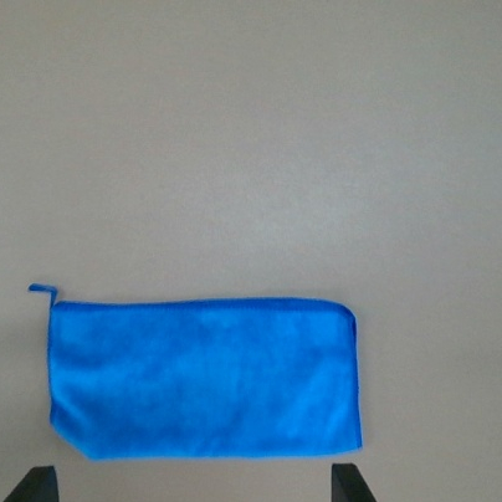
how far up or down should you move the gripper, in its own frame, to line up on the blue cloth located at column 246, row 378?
4.5 cm down
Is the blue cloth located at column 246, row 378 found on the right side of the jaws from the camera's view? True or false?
True
